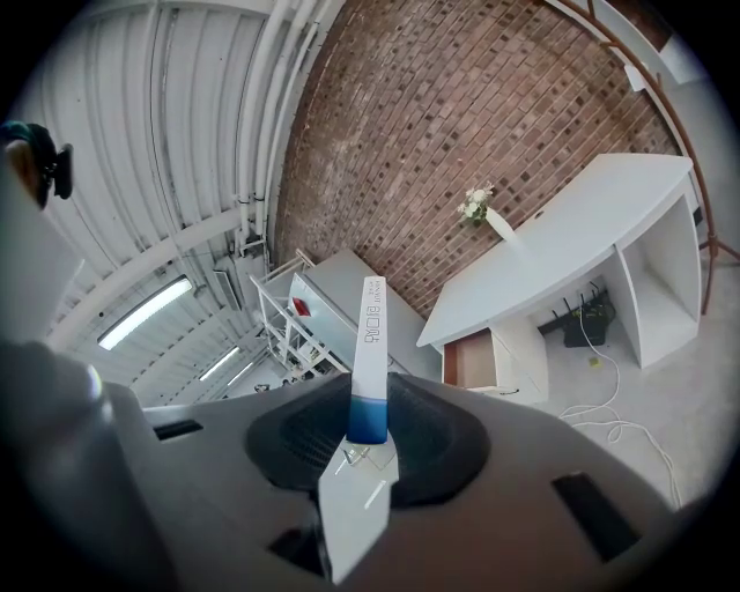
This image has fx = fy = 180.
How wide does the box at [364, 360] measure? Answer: 23mm
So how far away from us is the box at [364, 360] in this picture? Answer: 115mm
